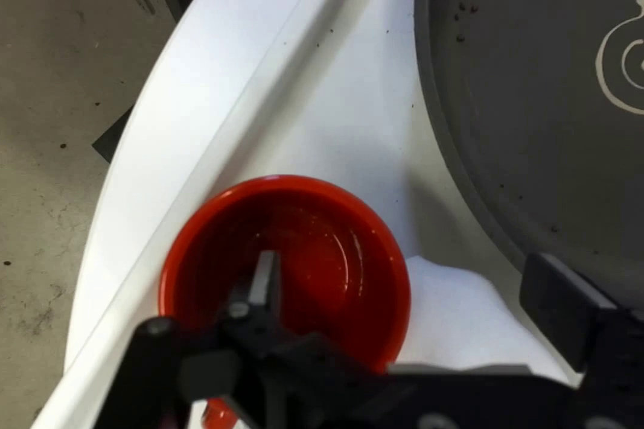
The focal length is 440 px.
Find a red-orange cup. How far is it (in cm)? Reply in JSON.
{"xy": [290, 215], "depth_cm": 20.9}
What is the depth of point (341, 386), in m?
0.08
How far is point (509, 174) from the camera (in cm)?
24.8
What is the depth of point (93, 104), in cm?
98.2
